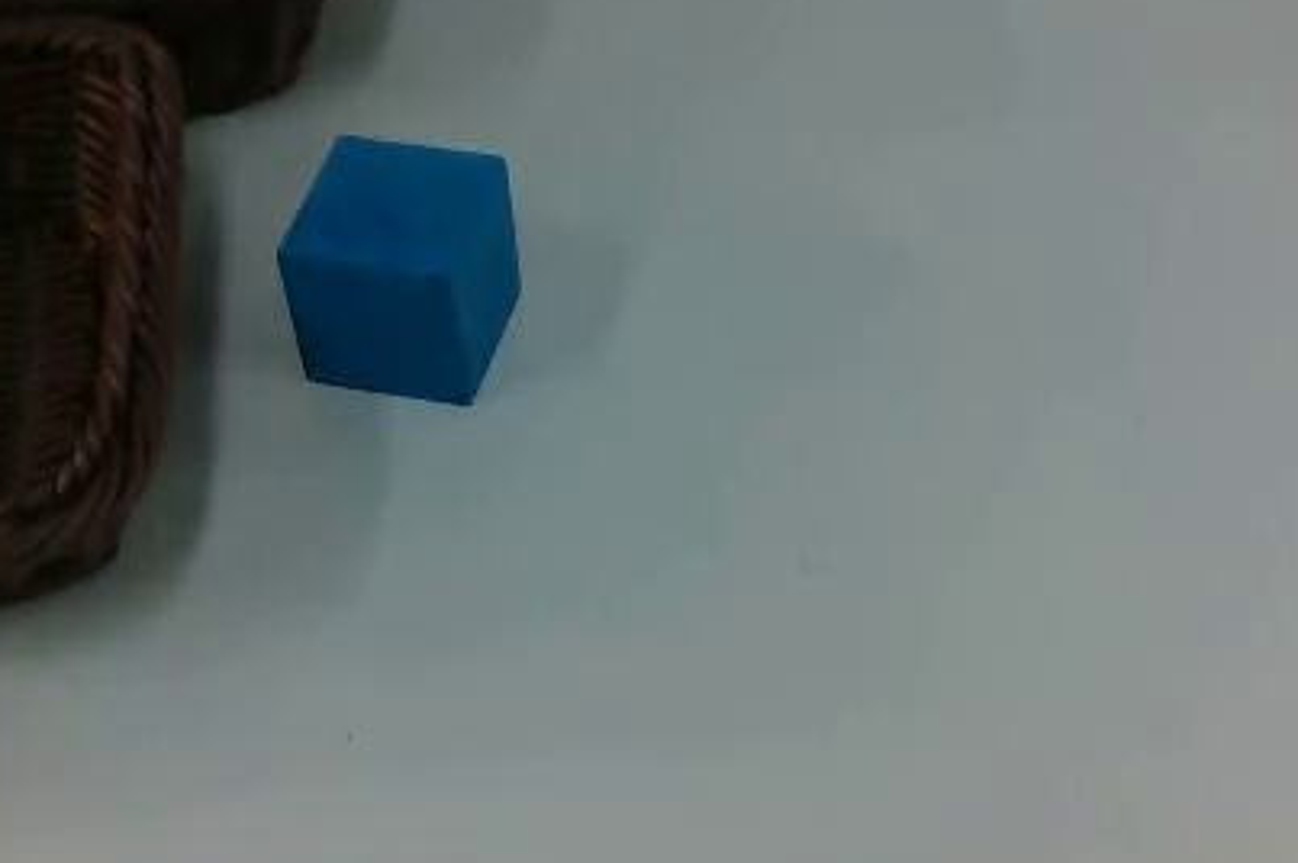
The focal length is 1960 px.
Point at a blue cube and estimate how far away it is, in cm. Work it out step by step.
Location: (400, 272)
Edges: (385, 393), (414, 143)
Size in the image = sqrt((414 - 385)**2 + (393 - 143)**2) = 252 px
Actual size ~ 6.8 cm
Depth = focal length * actual size / size in the image = 1960 * 6.8 / 252 = 52.9 cm
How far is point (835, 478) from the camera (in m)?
0.512
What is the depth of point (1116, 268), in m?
0.554
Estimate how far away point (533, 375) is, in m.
0.544
